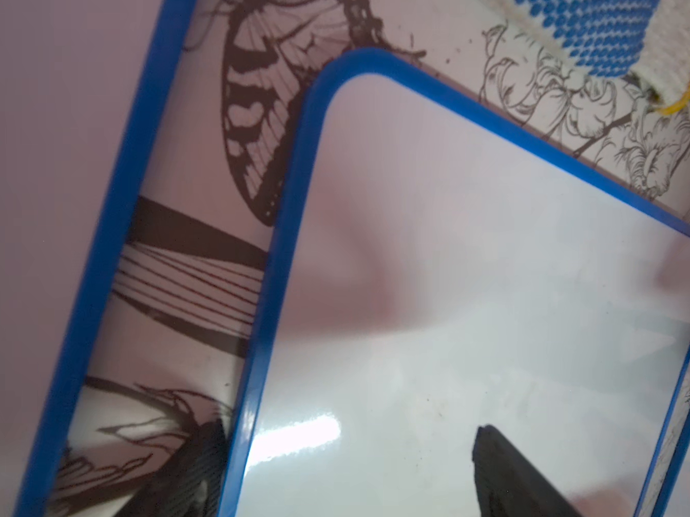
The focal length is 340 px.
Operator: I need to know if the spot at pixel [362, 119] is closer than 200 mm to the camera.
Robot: Yep.
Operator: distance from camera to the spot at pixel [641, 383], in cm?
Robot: 21.1 cm.
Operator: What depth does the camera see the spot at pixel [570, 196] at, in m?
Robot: 0.139 m.
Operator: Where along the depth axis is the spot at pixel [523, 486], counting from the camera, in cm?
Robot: 7.1 cm.
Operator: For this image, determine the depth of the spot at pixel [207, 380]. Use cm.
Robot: 9.0 cm.
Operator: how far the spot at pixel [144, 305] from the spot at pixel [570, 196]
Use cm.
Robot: 15.4 cm.
